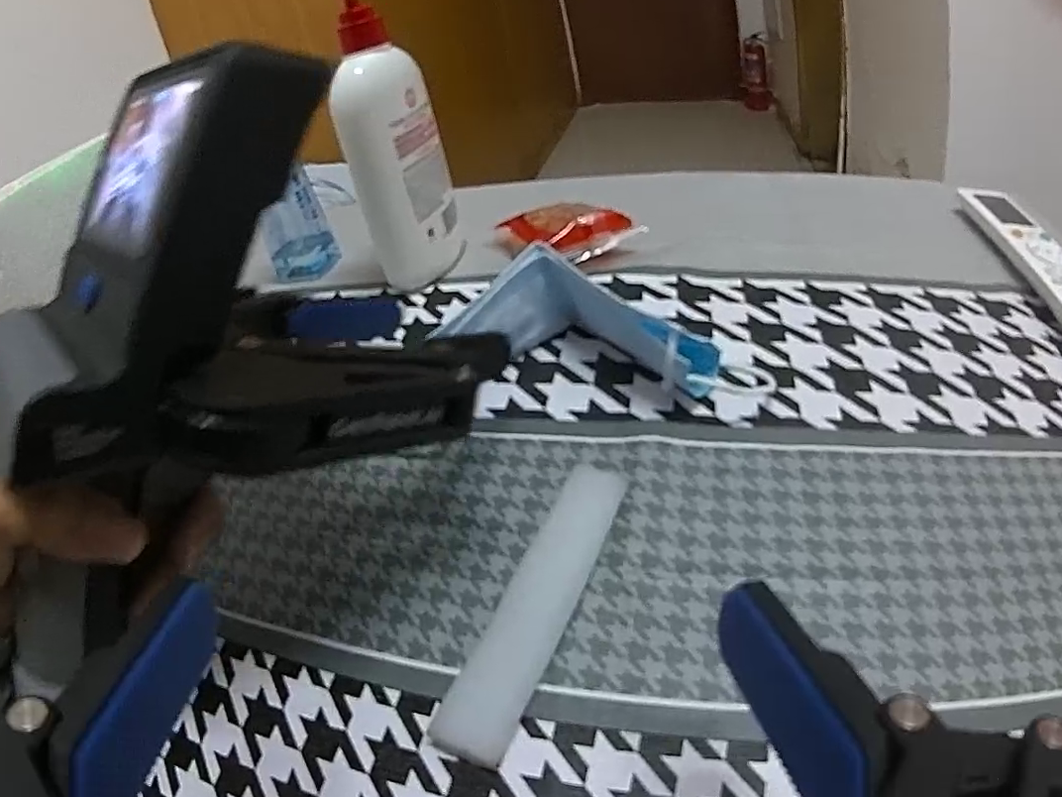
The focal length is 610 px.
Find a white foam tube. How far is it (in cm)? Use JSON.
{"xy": [477, 717], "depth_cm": 15.3}
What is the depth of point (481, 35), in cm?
191.3
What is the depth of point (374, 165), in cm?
31.4
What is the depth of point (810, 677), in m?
0.074
